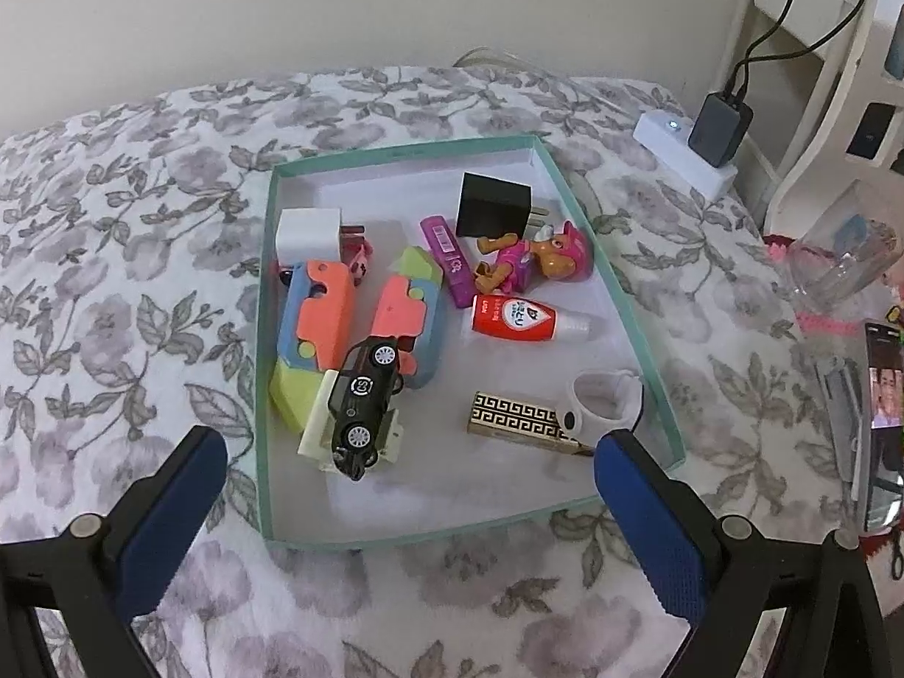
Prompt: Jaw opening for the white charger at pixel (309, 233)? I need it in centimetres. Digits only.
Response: 4.2

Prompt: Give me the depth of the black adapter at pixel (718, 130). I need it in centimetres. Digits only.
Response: 32.6

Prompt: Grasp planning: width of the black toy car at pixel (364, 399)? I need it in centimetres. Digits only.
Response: 3.2

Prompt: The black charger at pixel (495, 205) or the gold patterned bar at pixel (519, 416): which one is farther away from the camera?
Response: black charger

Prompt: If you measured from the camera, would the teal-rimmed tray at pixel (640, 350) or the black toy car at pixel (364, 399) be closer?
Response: black toy car

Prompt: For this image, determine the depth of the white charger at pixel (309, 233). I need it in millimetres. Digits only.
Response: 286

